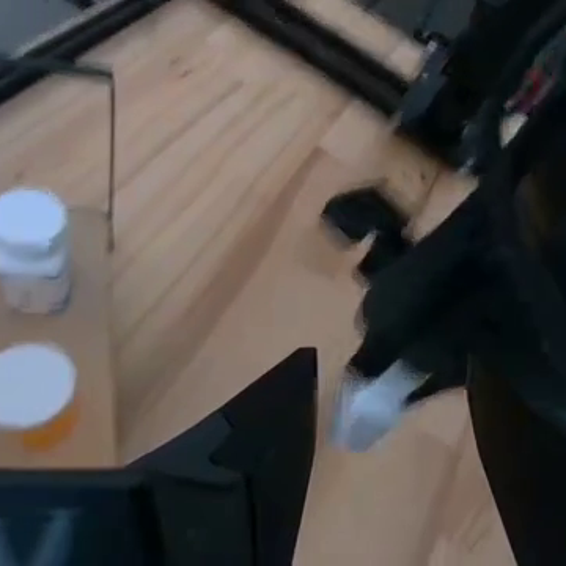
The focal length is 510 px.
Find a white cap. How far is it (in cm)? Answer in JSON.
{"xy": [24, 385], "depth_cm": 26.2}
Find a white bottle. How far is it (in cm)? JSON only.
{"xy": [27, 213], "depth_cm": 28.8}
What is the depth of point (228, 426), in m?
0.069
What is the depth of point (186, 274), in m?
0.450
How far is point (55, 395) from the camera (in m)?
0.266
